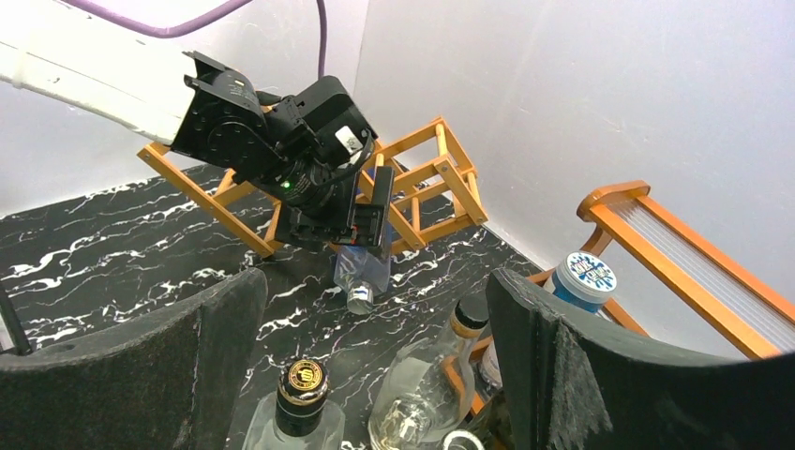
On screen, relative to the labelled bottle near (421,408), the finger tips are higher.
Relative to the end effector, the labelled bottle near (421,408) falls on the right.
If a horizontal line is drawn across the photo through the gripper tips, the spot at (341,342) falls below it.
